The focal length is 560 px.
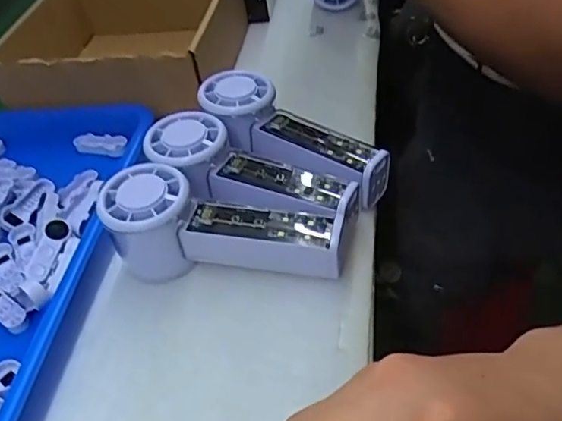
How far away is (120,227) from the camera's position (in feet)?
1.104

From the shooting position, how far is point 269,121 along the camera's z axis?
1.359ft

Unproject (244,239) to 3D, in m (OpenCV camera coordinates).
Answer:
(-0.022, 0.018, 0.340)

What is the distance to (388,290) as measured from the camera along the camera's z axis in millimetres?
597

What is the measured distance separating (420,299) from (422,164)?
0.144 m

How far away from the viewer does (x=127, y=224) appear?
1.102 ft

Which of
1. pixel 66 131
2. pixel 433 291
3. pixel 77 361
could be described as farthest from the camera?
pixel 433 291

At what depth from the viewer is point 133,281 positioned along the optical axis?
1.226 feet

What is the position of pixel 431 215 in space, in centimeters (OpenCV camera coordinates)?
(16.1, 0.5, 59.8)

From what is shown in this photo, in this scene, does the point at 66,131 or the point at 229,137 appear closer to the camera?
the point at 229,137

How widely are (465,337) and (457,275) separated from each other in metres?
0.082

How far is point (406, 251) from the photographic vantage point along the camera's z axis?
1.950 ft

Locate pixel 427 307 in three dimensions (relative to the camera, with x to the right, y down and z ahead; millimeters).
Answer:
(159, 105, 605)

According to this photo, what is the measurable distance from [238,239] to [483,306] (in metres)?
0.367

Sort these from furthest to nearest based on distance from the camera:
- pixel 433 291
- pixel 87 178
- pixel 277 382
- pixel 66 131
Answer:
pixel 433 291 → pixel 66 131 → pixel 87 178 → pixel 277 382

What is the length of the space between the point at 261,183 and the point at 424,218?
282mm

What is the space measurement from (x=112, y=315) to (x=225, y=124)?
0.151 metres

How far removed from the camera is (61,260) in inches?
14.83

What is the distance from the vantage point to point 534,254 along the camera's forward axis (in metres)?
0.583

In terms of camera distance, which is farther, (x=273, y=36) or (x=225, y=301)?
(x=273, y=36)

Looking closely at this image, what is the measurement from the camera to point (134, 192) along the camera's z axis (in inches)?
13.72

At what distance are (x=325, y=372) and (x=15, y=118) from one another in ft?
1.244

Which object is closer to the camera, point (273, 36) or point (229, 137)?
point (229, 137)
